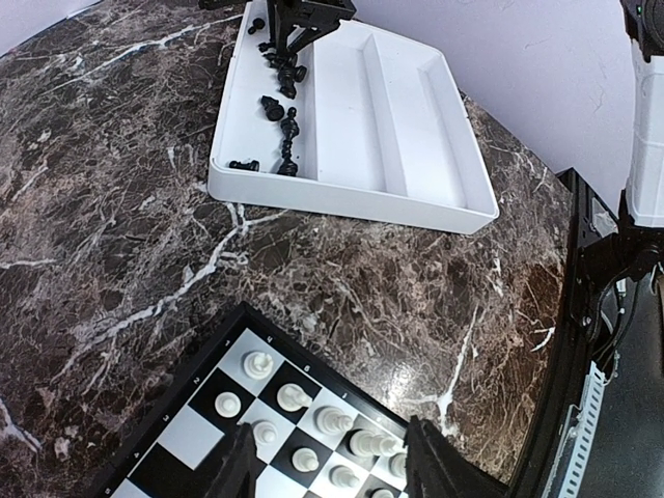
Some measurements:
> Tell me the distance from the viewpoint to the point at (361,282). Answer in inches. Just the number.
11.3
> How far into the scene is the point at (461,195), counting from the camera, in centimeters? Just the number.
35.9
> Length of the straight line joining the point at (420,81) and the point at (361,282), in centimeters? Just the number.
30.8
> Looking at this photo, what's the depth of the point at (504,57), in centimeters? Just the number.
45.4
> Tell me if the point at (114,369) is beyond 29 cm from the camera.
No.
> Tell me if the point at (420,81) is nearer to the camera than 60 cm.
Yes.
